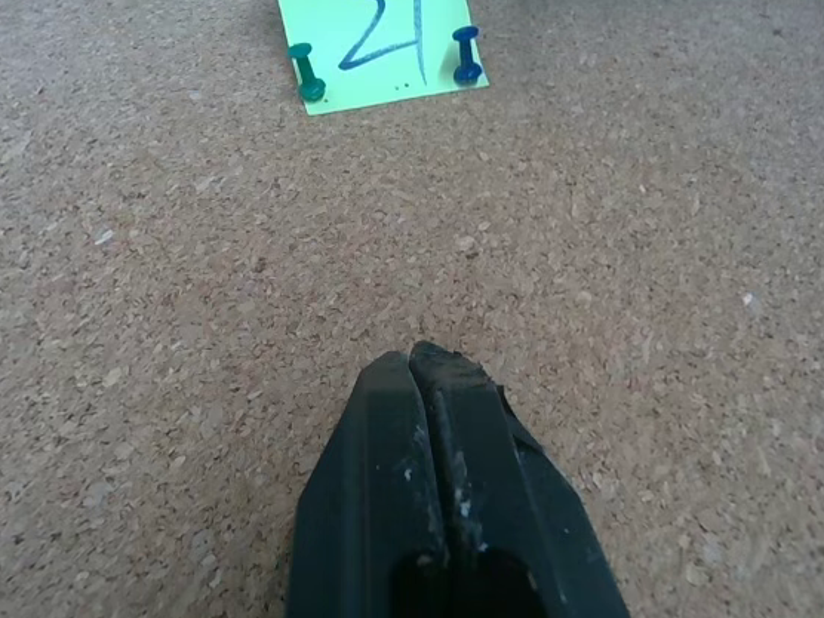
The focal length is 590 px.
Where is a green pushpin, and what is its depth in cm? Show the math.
Location: (307, 74)
Edge pixels: (299, 43), (315, 101)
Size in the image = sqrt((315 - 299)**2 + (101 - 43)**2) = 60 px
Physical size ~ 1.5 cm
Distance = focal length * physical size / size in the image = 590 * 1.5 / 60 = 14.8 cm
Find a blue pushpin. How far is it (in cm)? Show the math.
Location: (466, 54)
Edge pixels: (466, 27), (468, 85)
Size in the image = sqrt((468 - 466)**2 + (85 - 27)**2) = 58 px
Physical size ~ 1.5 cm
Distance = focal length * physical size / size in the image = 590 * 1.5 / 58 = 15.3 cm
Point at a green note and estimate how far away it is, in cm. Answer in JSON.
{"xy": [374, 27], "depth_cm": 17.5}
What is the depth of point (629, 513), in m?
0.093
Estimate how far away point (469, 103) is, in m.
0.158
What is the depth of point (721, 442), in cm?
10.0
